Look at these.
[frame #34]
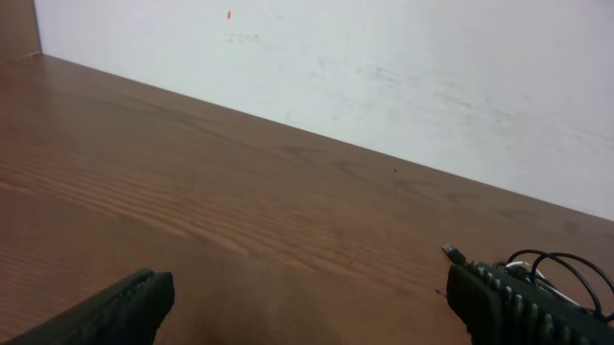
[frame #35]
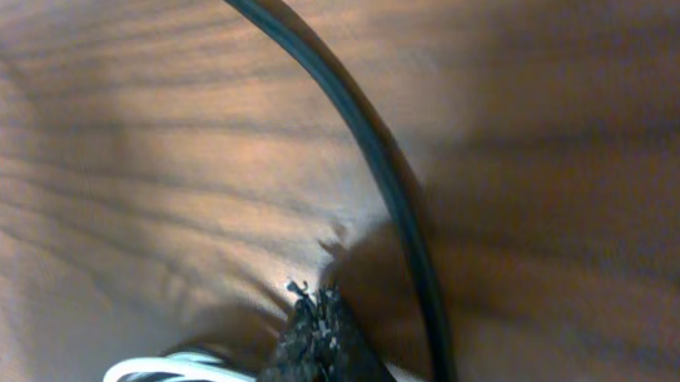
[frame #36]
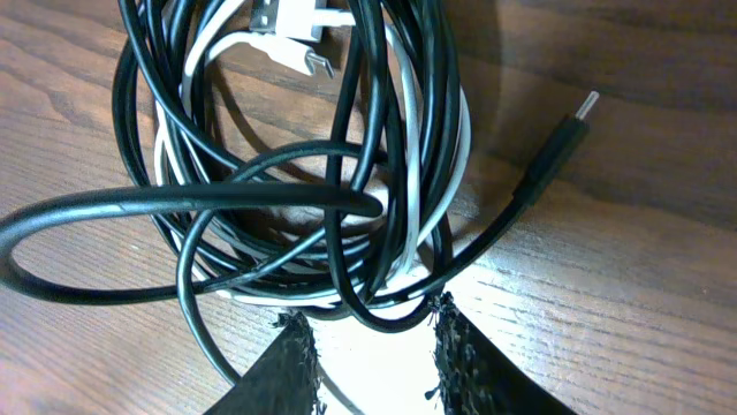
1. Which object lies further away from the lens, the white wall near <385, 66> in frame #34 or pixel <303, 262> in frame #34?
The white wall near <385, 66> in frame #34.
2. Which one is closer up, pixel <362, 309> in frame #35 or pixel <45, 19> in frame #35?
Pixel <362, 309> in frame #35.
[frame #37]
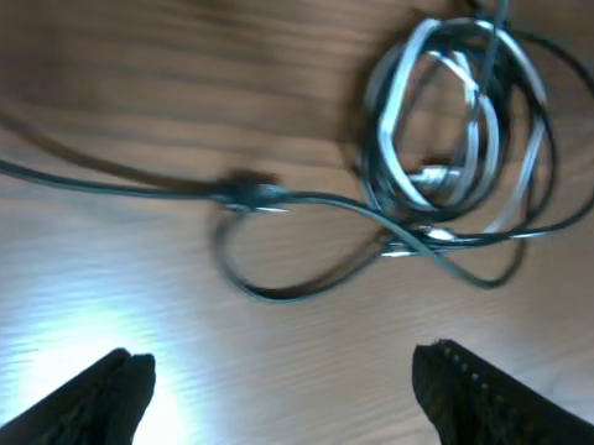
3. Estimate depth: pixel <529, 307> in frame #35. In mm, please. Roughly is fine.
79 millimetres.
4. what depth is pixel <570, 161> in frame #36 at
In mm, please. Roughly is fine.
102 millimetres.
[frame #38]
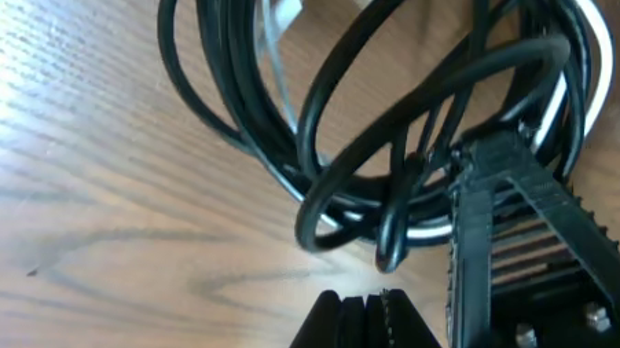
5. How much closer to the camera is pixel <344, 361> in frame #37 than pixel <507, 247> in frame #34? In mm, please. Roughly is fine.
204 millimetres.
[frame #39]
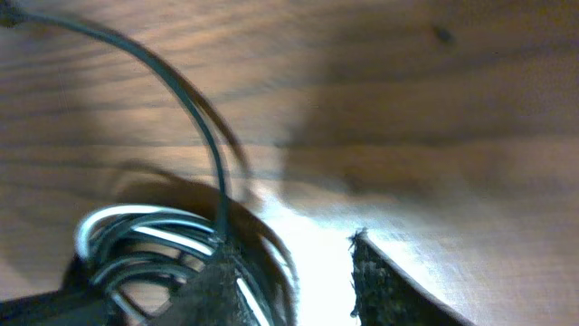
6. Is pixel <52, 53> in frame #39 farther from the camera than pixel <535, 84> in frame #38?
Yes.
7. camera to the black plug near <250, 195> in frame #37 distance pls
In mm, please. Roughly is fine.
197 millimetres.
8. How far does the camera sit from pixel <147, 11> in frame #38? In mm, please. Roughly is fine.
166 millimetres.
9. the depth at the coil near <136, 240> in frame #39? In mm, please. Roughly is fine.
147 millimetres.
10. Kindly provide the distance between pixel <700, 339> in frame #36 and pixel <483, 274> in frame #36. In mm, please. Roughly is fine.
59 millimetres.
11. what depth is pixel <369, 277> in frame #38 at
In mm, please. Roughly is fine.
367 millimetres.
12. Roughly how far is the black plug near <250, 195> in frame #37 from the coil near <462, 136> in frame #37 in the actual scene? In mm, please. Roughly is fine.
152 millimetres.
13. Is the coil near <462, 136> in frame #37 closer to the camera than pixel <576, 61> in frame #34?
Yes.
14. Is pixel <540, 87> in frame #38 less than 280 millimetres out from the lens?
Yes.
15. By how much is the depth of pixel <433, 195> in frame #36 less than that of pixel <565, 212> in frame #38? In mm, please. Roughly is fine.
21 millimetres.
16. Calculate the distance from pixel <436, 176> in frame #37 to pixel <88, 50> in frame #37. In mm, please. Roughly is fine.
201 millimetres.
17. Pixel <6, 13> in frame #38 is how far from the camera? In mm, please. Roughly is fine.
153 millimetres.
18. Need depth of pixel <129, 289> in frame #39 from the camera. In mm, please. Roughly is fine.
155 millimetres.
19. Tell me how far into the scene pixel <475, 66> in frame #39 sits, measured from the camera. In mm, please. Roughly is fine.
103 millimetres.
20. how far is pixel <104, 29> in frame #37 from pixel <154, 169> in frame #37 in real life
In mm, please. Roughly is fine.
58 millimetres.
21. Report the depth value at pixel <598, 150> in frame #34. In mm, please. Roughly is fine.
572 millimetres.
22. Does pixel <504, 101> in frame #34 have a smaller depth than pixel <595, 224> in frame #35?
No.
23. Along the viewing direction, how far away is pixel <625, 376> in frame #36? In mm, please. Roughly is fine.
112 millimetres.
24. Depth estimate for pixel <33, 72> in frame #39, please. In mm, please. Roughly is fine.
154 millimetres.
